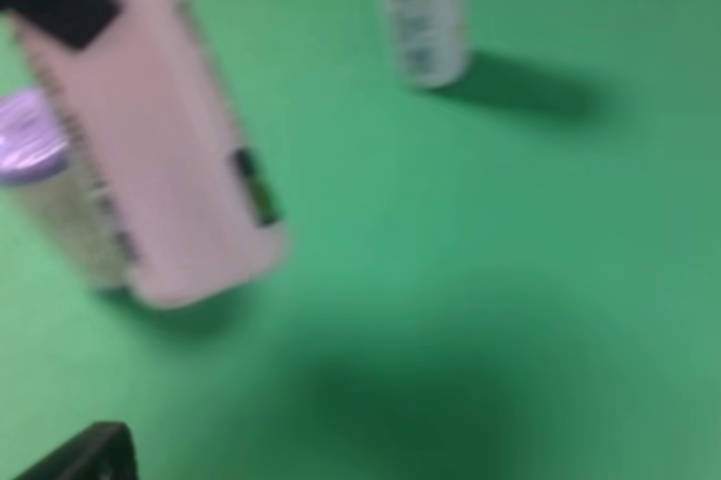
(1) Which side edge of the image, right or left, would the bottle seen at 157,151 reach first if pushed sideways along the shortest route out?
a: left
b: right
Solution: a
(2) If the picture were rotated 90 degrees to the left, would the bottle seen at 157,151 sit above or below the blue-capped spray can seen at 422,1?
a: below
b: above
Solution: a
